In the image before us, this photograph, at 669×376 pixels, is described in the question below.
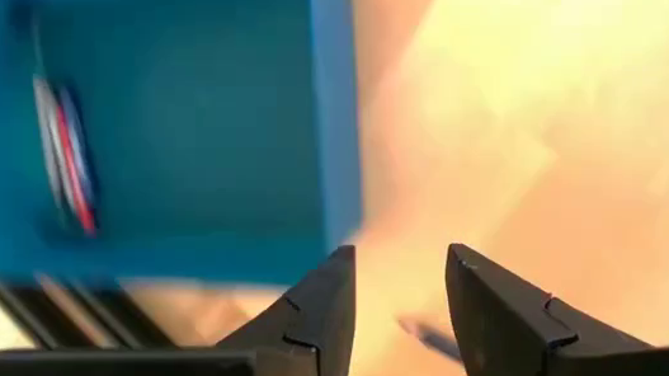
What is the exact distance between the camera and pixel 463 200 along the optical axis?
0.209m

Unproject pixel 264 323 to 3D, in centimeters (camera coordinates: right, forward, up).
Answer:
(-1.1, 6.6, -2.2)

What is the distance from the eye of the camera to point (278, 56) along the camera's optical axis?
24.0 cm

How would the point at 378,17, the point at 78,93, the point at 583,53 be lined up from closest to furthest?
the point at 583,53, the point at 378,17, the point at 78,93

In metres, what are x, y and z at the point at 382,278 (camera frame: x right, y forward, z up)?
(0.027, 0.229, -0.051)

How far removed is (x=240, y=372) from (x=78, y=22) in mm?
328

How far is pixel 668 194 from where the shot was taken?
17.5 cm

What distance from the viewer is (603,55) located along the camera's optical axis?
180 mm

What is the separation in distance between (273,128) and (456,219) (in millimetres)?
116

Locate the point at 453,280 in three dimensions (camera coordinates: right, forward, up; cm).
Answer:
(2.7, 9.2, -2.1)

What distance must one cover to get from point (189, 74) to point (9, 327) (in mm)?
262

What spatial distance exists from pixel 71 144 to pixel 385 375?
0.258 meters

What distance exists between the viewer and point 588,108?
184 mm

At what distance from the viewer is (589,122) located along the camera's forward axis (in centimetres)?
18.5

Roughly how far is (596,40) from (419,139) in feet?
0.303

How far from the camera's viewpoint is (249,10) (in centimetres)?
24.4

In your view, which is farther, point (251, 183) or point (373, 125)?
point (251, 183)

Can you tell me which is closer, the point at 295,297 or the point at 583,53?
the point at 295,297

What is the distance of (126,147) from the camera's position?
0.285 metres

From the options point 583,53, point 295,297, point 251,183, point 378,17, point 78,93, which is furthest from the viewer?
point 78,93

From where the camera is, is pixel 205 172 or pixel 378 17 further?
pixel 205 172

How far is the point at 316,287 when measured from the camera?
79 mm

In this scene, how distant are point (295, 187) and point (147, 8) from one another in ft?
0.493
